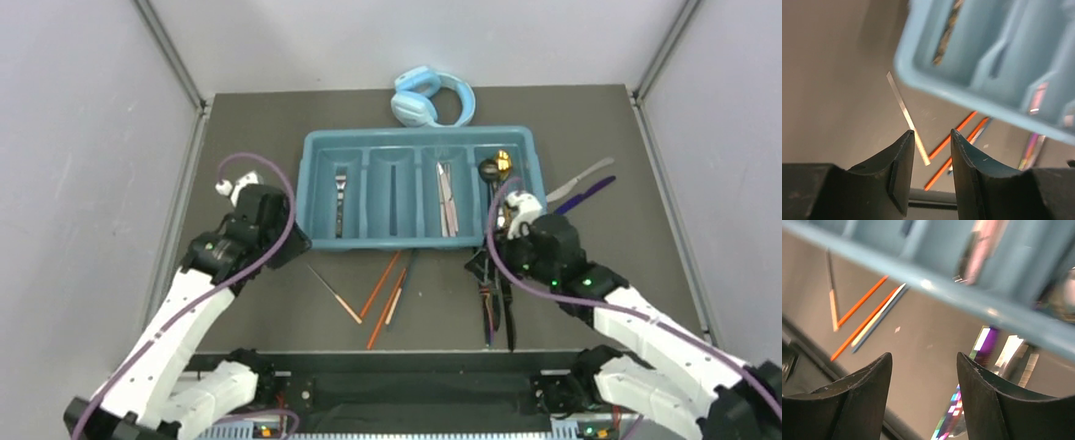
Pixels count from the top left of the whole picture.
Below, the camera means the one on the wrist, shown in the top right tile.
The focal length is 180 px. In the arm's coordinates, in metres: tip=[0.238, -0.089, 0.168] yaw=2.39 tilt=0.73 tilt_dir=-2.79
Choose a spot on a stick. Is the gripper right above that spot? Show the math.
Stick: pixel (905, 112)
Where the gripper would land: (896, 101)
Error right in the picture ≈ 0.014 m
Error up in the picture ≈ -0.020 m
Picture right, in the arm's axes = (cos(yaw), sin(yaw)) = (cos(2.39), sin(2.39)) = (-0.731, 0.683)
Picture up, in the arm's axes = (-sin(yaw), cos(yaw)) = (-0.683, -0.731)
Move = error right * picture right + error up * picture up = 0.014 * (-0.731, 0.683) + (-0.020) * (-0.683, -0.731) = (0.003, 0.024) m
New position = tip + move = (0.238, -0.089) + (0.003, 0.024) = (0.241, -0.065) m
Distance to move = sqrt(0.003^2 + 0.024^2) = 0.024 m
Lined up (within 0.02 m)? 0.024 >= 0.02, so no
